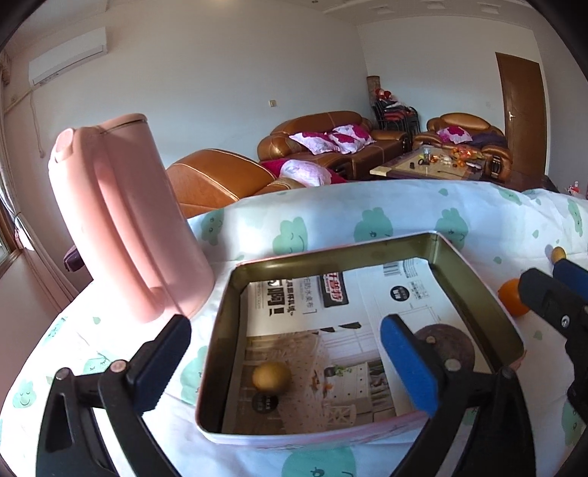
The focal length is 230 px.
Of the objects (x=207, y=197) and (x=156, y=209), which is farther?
(x=207, y=197)

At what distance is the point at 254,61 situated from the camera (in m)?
2.160

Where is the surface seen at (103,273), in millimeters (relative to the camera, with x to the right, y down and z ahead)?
(-126, 21, 113)

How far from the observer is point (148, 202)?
0.179 metres

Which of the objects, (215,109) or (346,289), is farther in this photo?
(215,109)

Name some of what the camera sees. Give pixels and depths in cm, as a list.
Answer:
- pink metal tin (223, 333): 15.5 cm
- tall pink kettle (128, 219): 15.7 cm
- coffee table (429, 169): 146.0 cm

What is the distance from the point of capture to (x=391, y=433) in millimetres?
82

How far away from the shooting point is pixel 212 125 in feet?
6.921

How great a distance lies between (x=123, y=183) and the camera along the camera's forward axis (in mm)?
151

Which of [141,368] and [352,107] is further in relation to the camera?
[352,107]

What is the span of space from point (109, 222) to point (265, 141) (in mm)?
2607

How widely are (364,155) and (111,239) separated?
252.7 cm

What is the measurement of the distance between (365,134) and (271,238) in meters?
3.096

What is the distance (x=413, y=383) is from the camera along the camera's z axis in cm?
6.6

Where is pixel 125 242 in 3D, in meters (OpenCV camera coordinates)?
(-0.141, 0.002, 0.157)

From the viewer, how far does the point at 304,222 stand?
0.270 meters

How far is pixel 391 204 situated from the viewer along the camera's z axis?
0.247m

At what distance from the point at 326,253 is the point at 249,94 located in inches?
106.88
